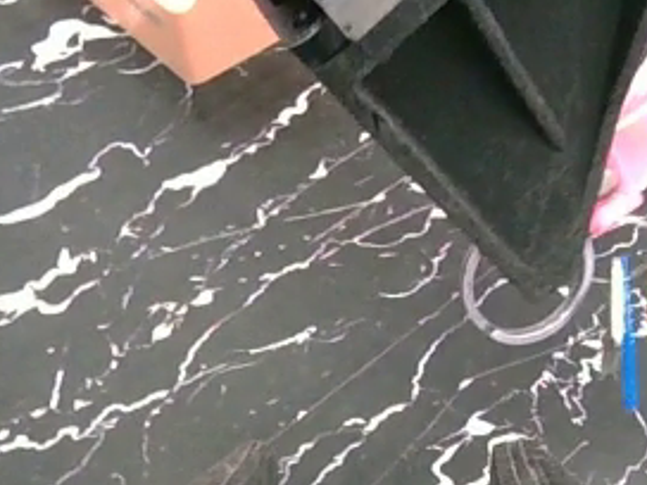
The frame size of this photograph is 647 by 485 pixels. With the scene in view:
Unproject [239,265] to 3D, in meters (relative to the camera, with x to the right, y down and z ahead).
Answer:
(-0.034, 0.010, 0.399)

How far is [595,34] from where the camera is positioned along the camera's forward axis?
157 millimetres

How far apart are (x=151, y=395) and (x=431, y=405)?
0.106 m

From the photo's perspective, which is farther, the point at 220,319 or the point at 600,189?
the point at 220,319

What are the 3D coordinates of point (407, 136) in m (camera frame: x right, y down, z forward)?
(0.014, -0.017, 0.155)

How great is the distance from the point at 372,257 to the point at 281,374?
6.7cm

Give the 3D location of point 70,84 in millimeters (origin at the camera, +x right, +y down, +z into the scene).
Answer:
(-121, -75, 482)

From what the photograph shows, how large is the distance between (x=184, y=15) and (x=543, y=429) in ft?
0.812

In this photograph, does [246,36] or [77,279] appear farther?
[246,36]

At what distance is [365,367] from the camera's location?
14.21 inches

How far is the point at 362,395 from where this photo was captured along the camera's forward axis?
0.352m

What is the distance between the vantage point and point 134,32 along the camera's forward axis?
49.7cm

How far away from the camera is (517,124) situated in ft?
0.534

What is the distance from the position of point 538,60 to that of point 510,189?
0.024 metres

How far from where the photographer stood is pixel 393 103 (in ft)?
0.498

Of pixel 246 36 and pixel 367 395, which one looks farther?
pixel 246 36

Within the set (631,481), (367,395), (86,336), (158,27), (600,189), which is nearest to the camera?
(600,189)

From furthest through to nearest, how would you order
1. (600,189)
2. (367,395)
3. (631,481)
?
(367,395)
(631,481)
(600,189)

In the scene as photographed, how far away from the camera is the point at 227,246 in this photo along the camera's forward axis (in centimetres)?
40.7

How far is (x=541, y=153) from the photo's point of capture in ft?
0.550

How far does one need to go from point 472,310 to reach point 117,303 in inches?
5.66

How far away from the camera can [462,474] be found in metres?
0.327

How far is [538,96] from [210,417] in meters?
0.228
